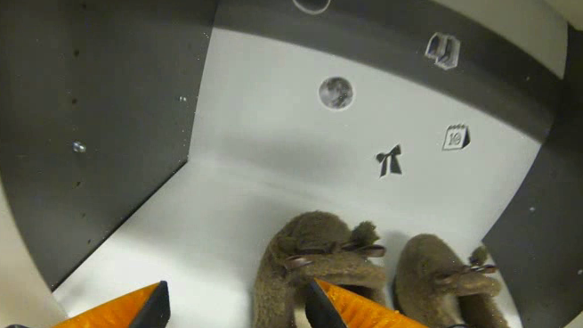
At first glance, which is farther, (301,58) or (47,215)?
(301,58)

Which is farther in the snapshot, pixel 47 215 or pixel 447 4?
pixel 447 4

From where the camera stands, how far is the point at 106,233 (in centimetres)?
20.2

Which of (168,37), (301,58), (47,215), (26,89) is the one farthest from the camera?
(301,58)

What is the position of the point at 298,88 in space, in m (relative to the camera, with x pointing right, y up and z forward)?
(0.011, 0.102, 0.333)

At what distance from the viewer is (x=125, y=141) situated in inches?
7.63

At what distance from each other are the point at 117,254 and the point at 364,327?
0.200 meters

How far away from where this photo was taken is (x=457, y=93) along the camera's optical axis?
31.2cm

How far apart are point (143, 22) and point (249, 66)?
0.587 feet

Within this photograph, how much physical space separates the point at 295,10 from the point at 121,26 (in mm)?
215

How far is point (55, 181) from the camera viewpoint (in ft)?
0.389

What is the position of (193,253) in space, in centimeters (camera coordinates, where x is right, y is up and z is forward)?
(-8.4, -9.1, 22.9)

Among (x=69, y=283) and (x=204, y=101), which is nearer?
(x=69, y=283)

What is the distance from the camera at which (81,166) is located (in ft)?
0.468

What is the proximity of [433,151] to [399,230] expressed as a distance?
0.482 ft

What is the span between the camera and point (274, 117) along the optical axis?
35.4 centimetres

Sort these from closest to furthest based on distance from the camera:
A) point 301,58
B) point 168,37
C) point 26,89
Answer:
point 26,89, point 168,37, point 301,58

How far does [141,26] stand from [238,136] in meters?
0.231

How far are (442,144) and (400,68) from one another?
5.09 inches

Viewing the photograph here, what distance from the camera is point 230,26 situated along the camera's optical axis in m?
0.295

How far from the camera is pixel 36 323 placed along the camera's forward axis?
93mm

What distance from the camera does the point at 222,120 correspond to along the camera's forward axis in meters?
0.360

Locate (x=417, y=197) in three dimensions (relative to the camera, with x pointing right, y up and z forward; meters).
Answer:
(0.189, -0.055, 0.395)
